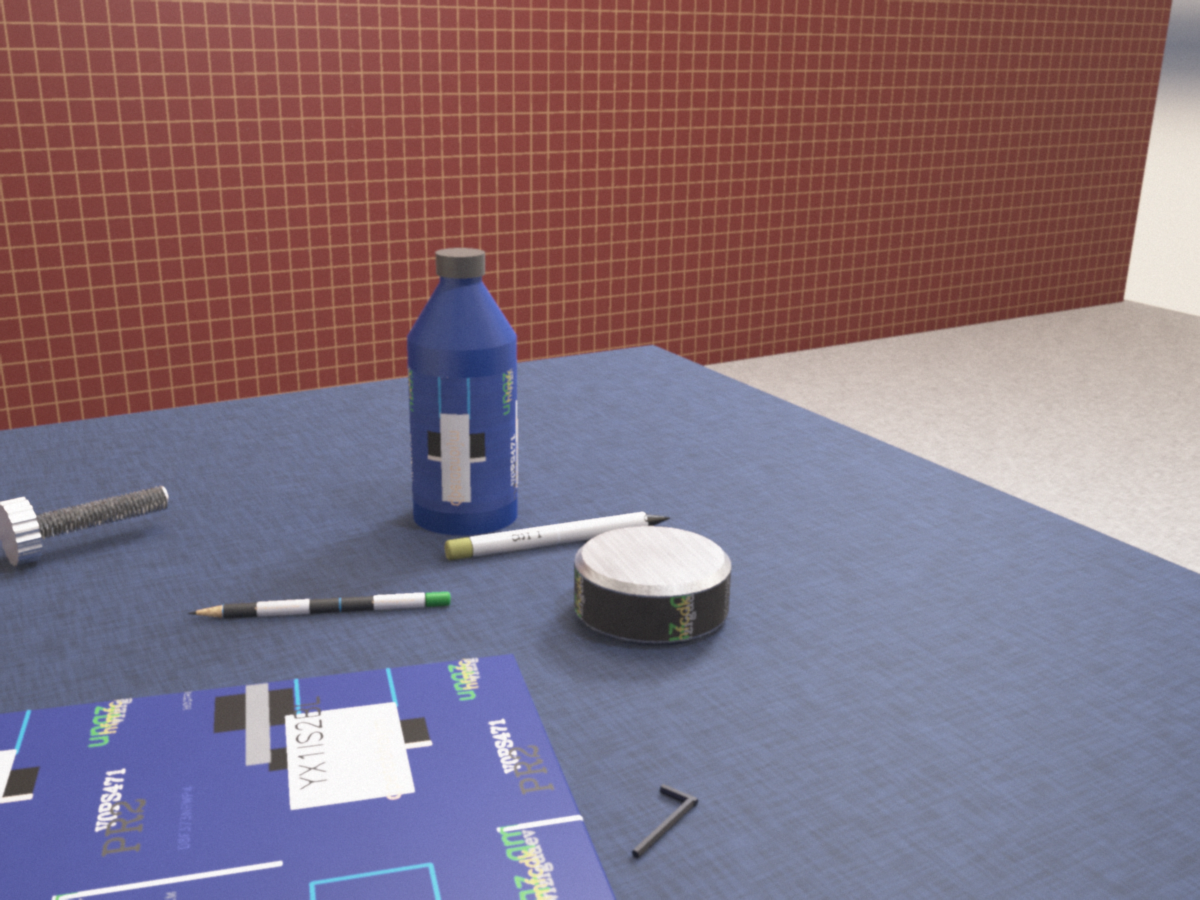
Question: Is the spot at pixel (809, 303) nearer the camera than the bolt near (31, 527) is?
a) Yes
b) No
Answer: b) No

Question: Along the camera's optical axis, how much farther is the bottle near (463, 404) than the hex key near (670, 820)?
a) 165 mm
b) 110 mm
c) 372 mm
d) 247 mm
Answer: d) 247 mm

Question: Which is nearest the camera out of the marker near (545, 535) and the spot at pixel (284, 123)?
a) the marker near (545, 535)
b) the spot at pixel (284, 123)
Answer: a) the marker near (545, 535)

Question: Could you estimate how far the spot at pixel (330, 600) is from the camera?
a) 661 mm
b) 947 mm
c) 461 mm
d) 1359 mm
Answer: a) 661 mm

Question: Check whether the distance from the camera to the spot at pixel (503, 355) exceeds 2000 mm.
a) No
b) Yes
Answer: a) No

